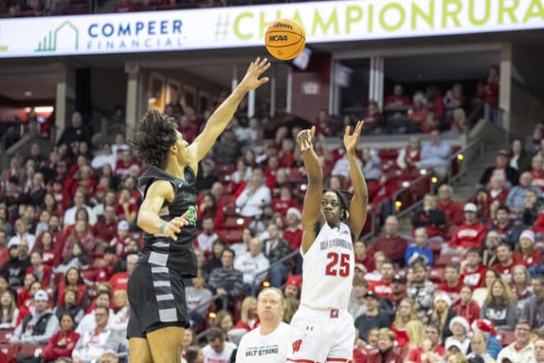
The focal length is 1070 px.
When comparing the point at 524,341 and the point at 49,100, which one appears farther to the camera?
the point at 49,100

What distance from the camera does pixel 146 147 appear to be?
6.36 metres

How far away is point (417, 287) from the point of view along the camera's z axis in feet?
43.5

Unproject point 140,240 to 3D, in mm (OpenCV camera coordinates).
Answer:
(-2079, 932, 16938)

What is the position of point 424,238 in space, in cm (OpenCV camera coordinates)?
(212, 78, 1485)

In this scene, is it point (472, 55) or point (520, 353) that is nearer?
point (520, 353)

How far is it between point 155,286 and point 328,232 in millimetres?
1909

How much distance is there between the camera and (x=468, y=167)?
750 inches

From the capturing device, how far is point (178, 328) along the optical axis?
6160 mm

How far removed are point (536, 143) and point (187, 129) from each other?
743cm

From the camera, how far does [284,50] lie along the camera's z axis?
9.28m

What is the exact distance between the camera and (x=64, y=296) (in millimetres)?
14703

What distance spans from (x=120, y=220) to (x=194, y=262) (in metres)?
12.1

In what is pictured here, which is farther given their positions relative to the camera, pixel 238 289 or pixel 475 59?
pixel 475 59

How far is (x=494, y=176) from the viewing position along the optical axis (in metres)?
16.4

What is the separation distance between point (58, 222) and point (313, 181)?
11410mm

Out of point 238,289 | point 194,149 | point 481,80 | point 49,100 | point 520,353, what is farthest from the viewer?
point 49,100

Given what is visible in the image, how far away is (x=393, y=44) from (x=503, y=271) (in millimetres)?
9003

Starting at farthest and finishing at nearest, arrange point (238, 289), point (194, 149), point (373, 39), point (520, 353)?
point (373, 39), point (238, 289), point (520, 353), point (194, 149)

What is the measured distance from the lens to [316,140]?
1955 cm

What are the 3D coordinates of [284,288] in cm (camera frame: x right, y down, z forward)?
(17, 142, 1426)

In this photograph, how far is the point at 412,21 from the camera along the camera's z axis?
1866 cm

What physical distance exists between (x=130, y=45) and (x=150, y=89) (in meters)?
3.71
